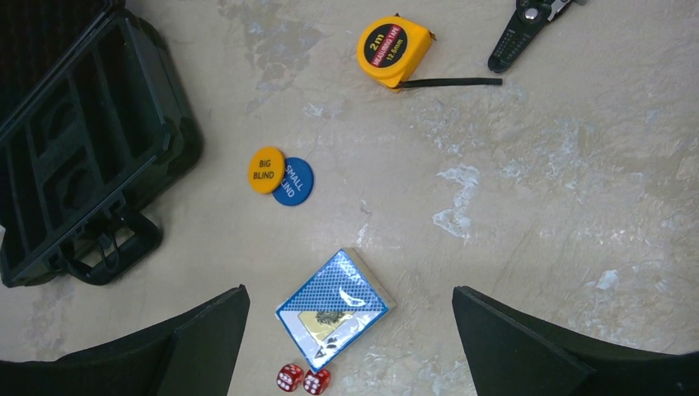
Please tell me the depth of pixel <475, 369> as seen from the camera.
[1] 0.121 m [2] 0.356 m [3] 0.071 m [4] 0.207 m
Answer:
1
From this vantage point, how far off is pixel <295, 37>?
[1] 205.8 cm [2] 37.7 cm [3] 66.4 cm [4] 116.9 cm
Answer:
2
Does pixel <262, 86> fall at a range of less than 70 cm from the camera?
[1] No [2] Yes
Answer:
2
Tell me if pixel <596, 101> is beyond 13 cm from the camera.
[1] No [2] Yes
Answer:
2
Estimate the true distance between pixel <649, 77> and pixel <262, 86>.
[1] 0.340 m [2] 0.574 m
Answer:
1
